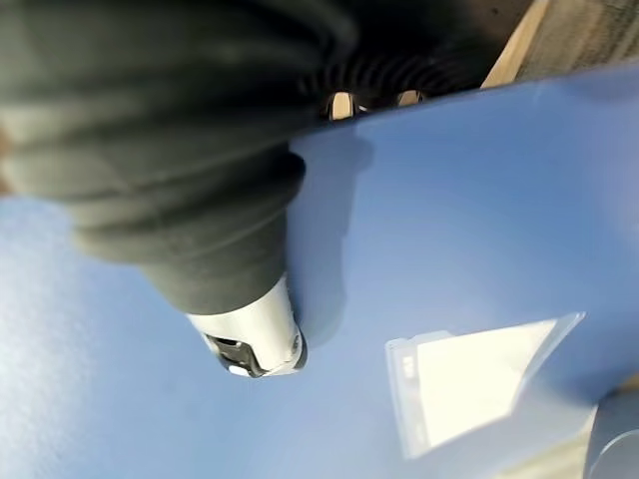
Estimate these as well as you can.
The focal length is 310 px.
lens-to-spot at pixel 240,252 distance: 3 in
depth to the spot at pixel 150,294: 4 in
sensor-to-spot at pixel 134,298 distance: 4 in
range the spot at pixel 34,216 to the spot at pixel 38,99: 2 in
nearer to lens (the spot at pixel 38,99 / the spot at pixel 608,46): The spot at pixel 38,99
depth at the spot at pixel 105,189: 2 in
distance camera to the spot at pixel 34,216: 3 in
